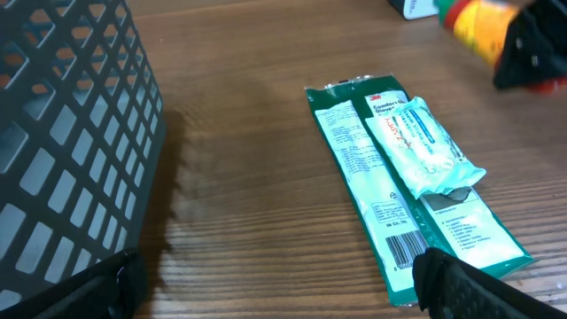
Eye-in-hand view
Query: How far is the packet at column 434, row 167 from the end effector fingertips (inches)? Answer in JSON.
Result: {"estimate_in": 10.0}
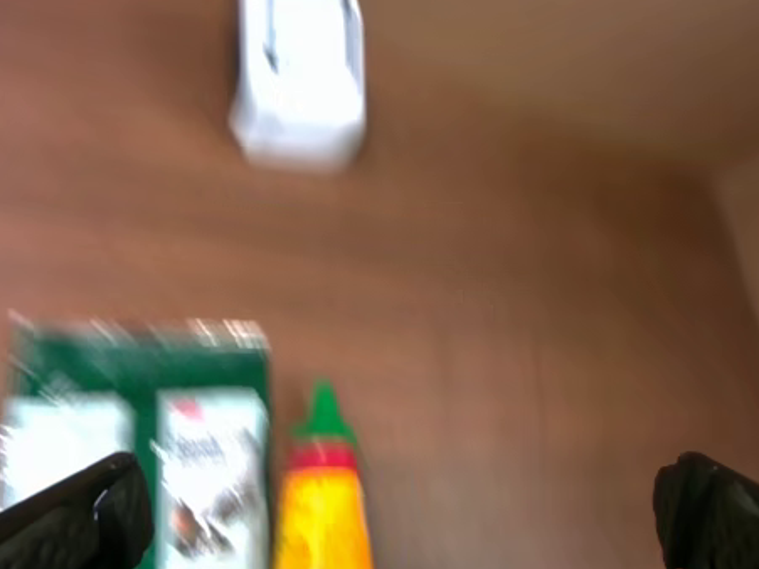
Query: How far is the long green packet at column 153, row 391 from the end effector fingertips (inches)? Answer in JSON.
Result: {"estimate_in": 11.0}
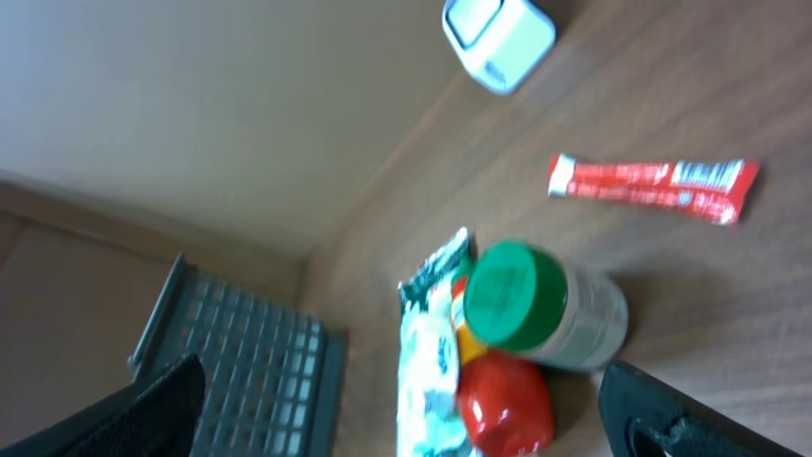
Query: How far is the red packet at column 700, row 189 from the end effector fingertips (inches)? Answer in JSON.
Result: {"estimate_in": 9.0}
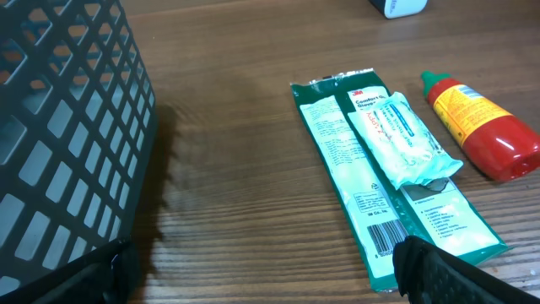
Query: How far is the long green packet from the end effector fingertips (inches)? Answer in JSON.
Result: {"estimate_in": 9.9}
